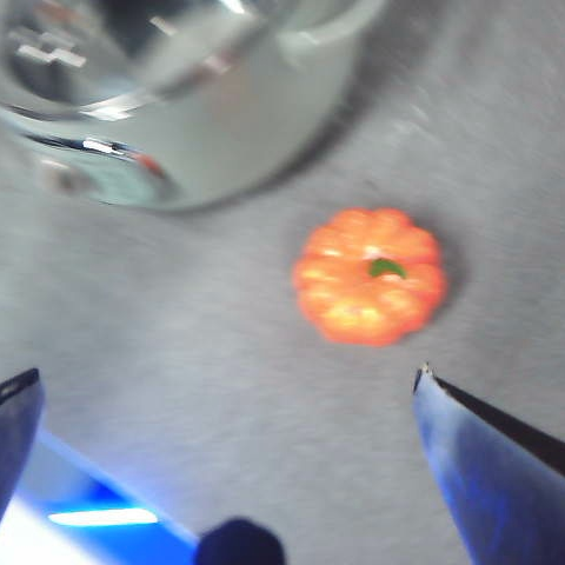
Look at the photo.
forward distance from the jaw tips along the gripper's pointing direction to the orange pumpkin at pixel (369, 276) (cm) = 16
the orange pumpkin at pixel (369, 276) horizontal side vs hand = right
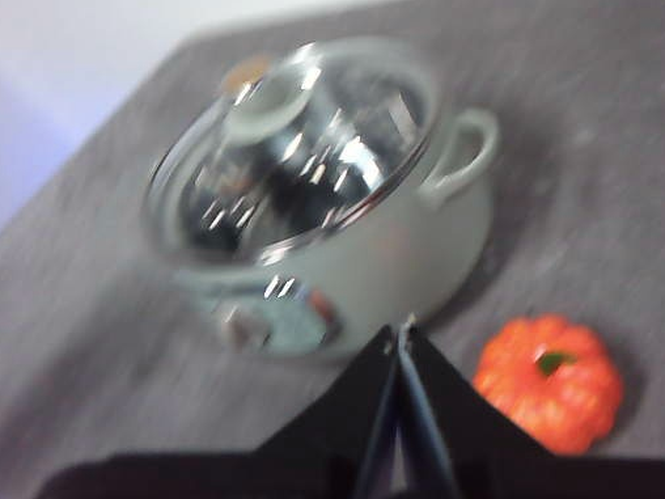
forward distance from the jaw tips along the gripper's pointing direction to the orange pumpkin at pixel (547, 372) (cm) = 16
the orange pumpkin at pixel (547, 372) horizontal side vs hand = right
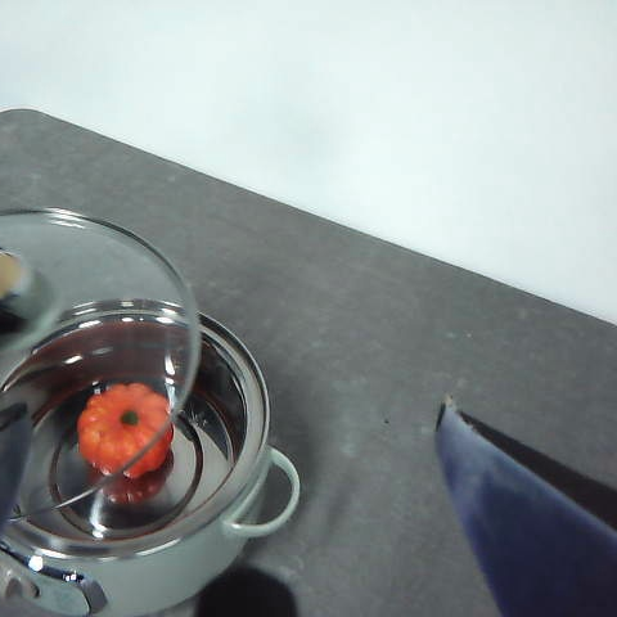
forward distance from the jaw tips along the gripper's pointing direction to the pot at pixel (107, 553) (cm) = 18
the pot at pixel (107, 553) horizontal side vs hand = left
